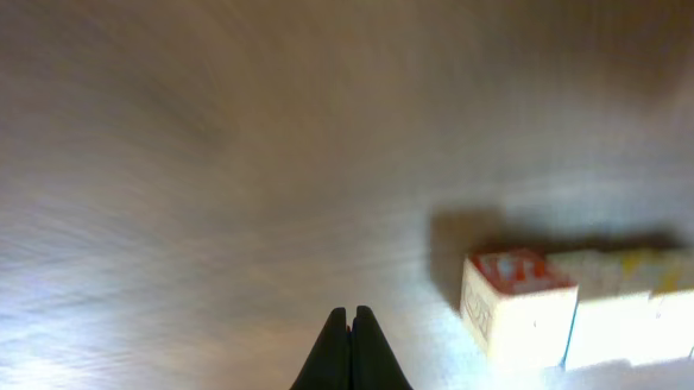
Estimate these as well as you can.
Identify whichever of the spot at pixel (209, 218) and the spot at pixel (580, 214) lies farther from the camera.
the spot at pixel (580, 214)
If I'm looking through this camera, how far away is the spot at pixel (302, 233)? No need to be exact.
0.14 m
From where this photo was taken, how far away is the spot at pixel (500, 133)? No need to be exact.
0.14 m
How far from the camera would you say the spot at pixel (567, 137) is? No need to be exact.
0.14 m
